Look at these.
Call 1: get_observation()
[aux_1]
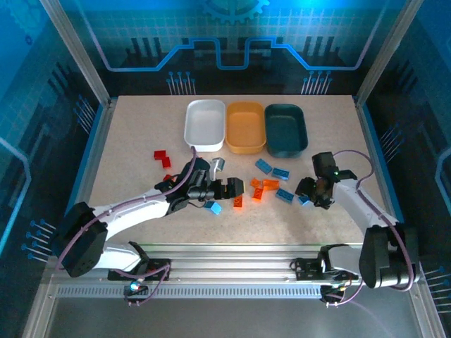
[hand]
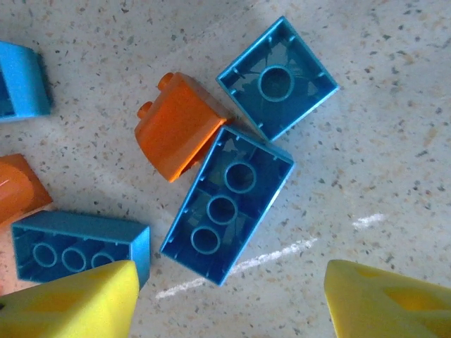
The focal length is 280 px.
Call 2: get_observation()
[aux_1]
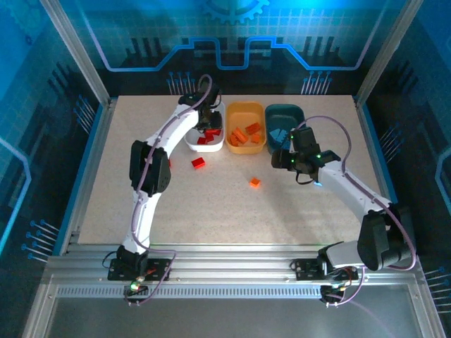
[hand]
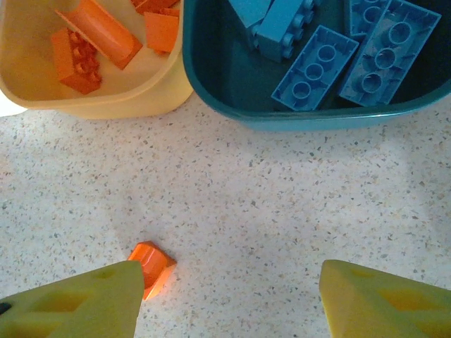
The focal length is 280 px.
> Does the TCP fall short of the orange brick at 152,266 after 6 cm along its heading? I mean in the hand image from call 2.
Yep.
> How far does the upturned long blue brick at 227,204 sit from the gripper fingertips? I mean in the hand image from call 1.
~3.6 cm.
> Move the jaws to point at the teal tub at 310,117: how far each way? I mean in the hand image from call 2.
Right: 4.4 cm, up: 3.3 cm.
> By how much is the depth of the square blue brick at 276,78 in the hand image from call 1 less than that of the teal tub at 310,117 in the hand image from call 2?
4.5 cm.
